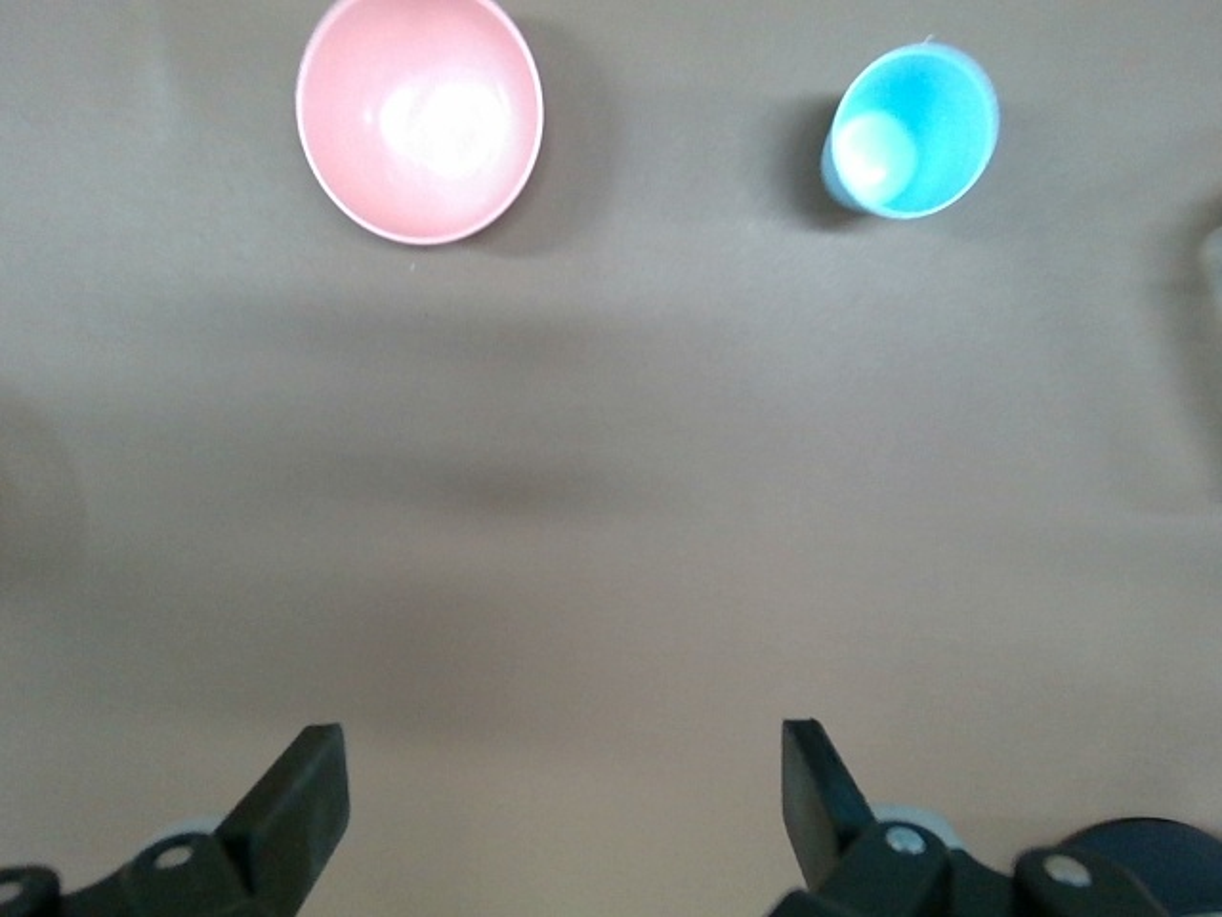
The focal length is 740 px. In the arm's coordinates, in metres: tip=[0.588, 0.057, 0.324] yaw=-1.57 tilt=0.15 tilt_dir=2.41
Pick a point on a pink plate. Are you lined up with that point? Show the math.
Pink plate: at (417, 90)
Where the gripper would land: (644, 440)
Error right in the picture: about -0.132 m
Error up in the picture: about 0.211 m
Picture right, in the arm's axes = (cos(yaw), sin(yaw)) = (cos(-1.57), sin(-1.57)) = (0.001, -1.000)
Picture up, in the arm's axes = (-sin(yaw), cos(yaw)) = (1.000, 0.001)
Move = error right * picture right + error up * picture up = -0.132 * (0.001, -1.000) + 0.211 * (1.000, 0.001) = (0.211, 0.132) m
New position = tip + move = (0.588, 0.057) + (0.211, 0.132) = (0.799, 0.189) m
Distance to move = sqrt(0.211^2 + 0.132^2) = 0.249 m
Lined up (within 0.02 m)? 0.249 >= 0.02, so no
